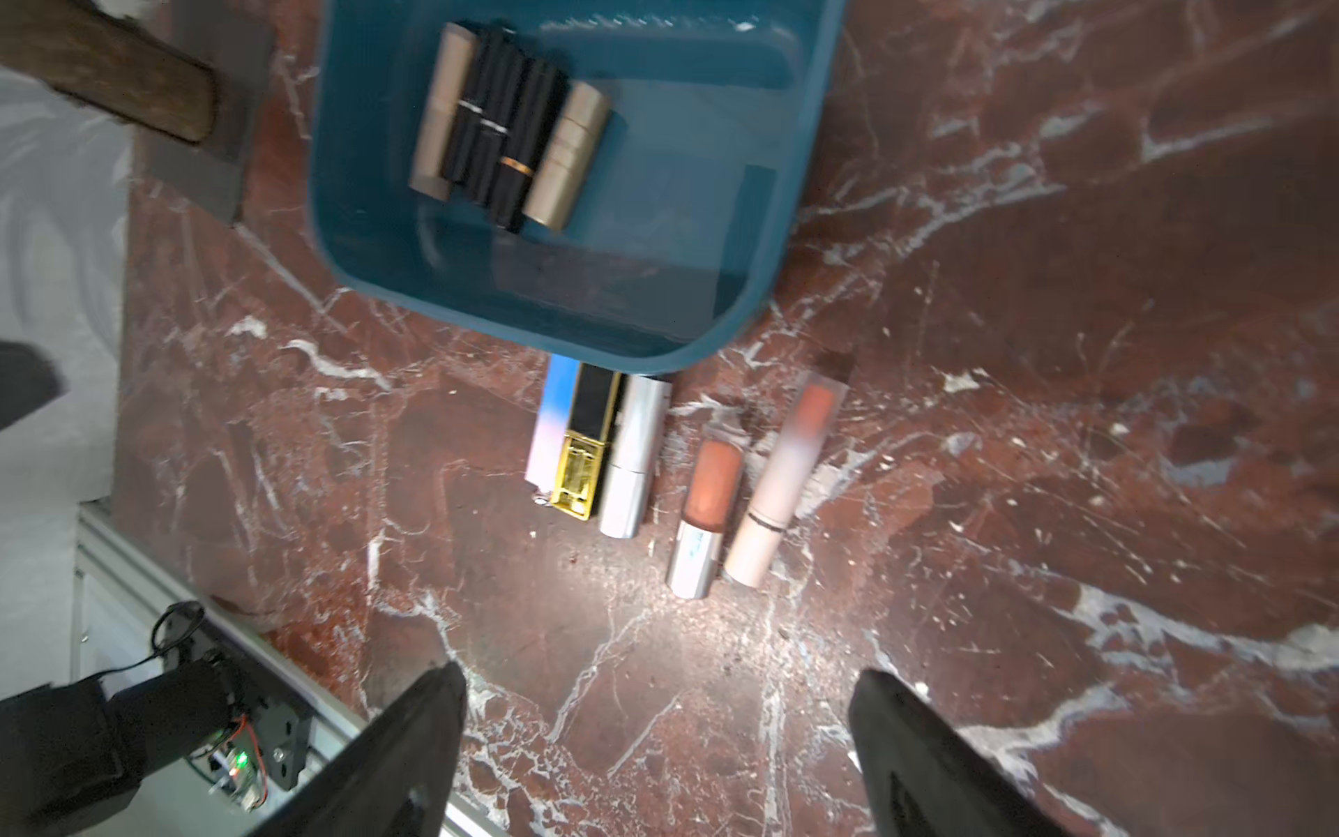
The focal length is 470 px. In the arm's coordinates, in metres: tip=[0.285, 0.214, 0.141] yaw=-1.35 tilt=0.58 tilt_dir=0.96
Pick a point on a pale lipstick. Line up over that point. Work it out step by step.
Pale lipstick: pixel (775, 477)
Where the gripper would land: (769, 535)
Error right in the picture ≈ 0.002 m
Error up in the picture ≈ 0.024 m
Picture right, in the arm's axes = (cos(yaw), sin(yaw)) = (cos(-1.35), sin(-1.35)) = (0.219, -0.976)
Picture up, in the arm's axes = (-sin(yaw), cos(yaw)) = (0.976, 0.219)
Move = error right × picture right + error up × picture up = 0.002 × (0.219, -0.976) + 0.024 × (0.976, 0.219) = (0.024, 0.003) m
Target = tip + move = (0.285, 0.214) + (0.024, 0.003) = (0.309, 0.217) m
Distance to move = √(0.024² + 0.003²) = 0.024 m
Lined up to begin with (within 0.02 m)? 0.024 ≥ 0.02, so no
